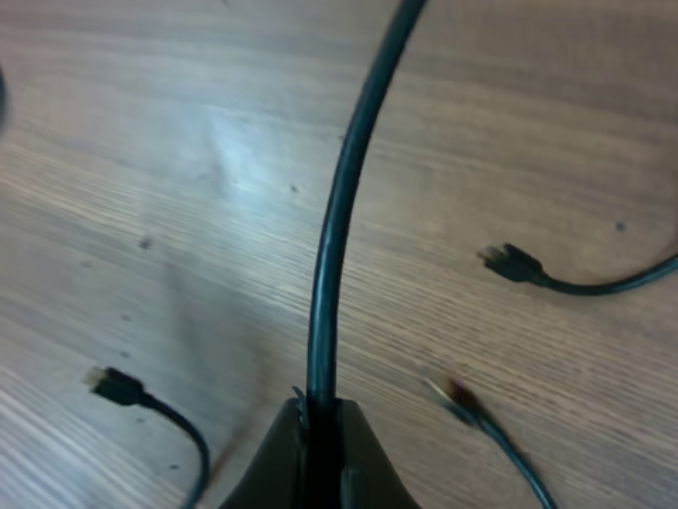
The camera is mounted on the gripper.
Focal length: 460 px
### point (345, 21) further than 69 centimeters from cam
No

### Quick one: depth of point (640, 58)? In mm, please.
233

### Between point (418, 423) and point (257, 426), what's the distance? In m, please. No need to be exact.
0.09

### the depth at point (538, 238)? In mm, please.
234

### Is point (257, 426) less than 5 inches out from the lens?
No

